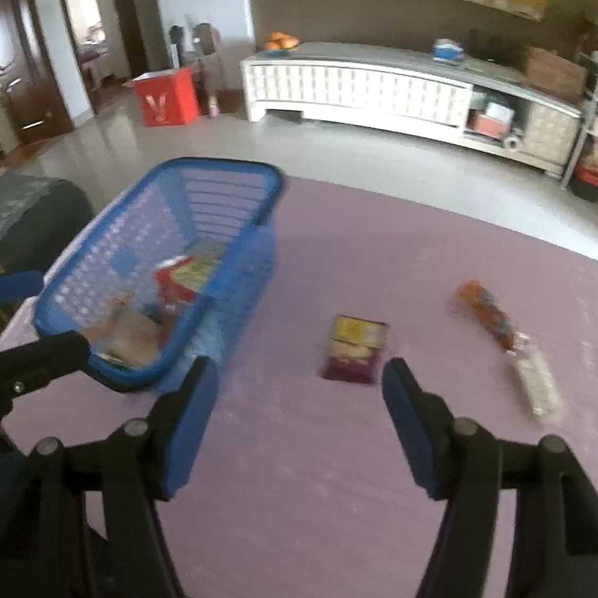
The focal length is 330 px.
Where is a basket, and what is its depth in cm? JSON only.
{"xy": [240, 257], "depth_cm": 26.1}
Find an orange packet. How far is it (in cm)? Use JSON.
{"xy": [485, 313], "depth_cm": 32.1}
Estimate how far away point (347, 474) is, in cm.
24.9
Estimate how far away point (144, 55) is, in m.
2.559
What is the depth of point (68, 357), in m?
0.102
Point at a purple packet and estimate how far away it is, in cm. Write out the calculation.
Position in the image: (354, 348)
Opposite edges: (327, 345), (380, 356)
Size in pixels = √((380 - 327)² + (356 - 345)²) = 54 px
Real size ≈ 5.5 cm
Distance from the camera = focal length × real size / size in pixels = 330 × 5.5 / 54 = 33.6 cm
